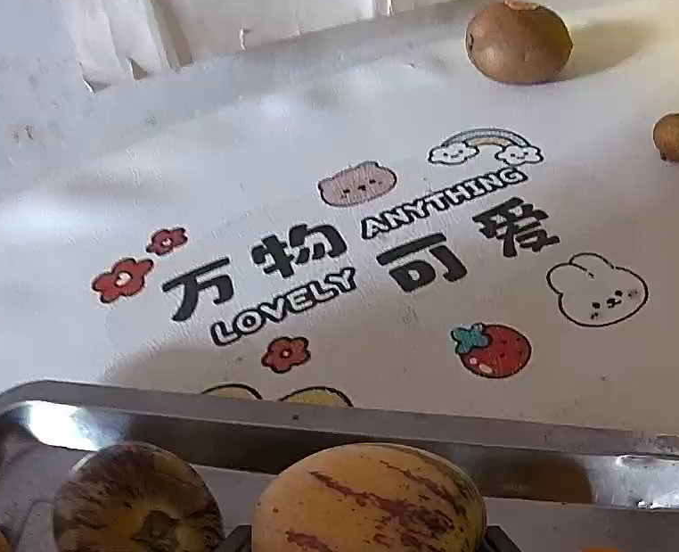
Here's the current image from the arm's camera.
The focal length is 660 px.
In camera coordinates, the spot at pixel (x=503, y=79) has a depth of thirty-eight centimetres.
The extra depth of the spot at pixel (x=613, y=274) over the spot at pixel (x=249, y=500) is five centimetres.
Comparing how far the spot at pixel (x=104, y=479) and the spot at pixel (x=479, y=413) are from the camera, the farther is the spot at pixel (x=479, y=413).
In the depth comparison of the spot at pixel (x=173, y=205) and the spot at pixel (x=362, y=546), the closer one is the spot at pixel (x=362, y=546).
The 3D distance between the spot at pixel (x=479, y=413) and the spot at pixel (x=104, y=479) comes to thirteen centimetres.
